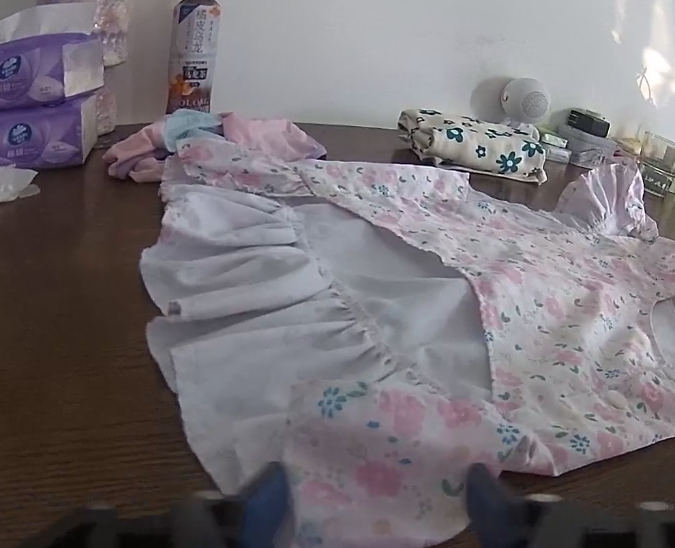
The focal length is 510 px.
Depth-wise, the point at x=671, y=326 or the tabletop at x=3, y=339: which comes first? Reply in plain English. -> the tabletop at x=3, y=339
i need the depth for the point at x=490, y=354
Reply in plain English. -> Somewhere near 25.5 centimetres.
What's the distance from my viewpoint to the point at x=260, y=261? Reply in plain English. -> Approximately 29.5 centimetres.
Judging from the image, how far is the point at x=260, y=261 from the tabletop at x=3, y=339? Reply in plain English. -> Roughly 15.5 centimetres.
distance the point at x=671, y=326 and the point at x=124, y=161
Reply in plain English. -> About 49.0 centimetres, straight-line.
